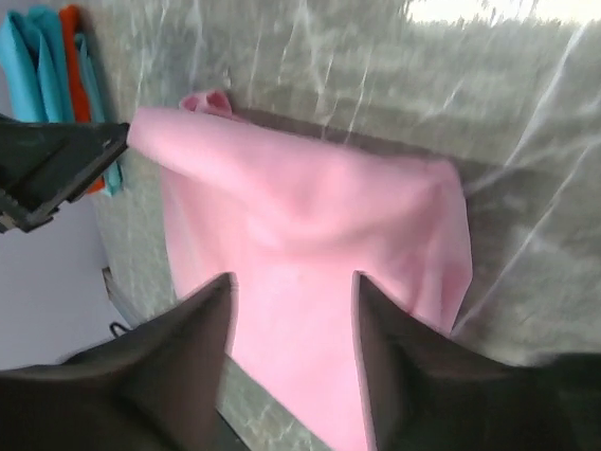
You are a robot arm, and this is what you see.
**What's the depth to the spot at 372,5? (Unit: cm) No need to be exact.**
Roughly 18 cm from the viewpoint.

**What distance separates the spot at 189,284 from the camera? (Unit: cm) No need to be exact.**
That's 33 cm.

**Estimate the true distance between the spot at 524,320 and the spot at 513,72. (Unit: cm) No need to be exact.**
Somewhere around 10 cm.

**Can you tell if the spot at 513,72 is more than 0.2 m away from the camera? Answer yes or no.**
No

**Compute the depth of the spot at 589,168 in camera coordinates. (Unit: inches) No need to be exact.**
I'd estimate 5 in.

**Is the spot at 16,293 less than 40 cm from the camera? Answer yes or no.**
No

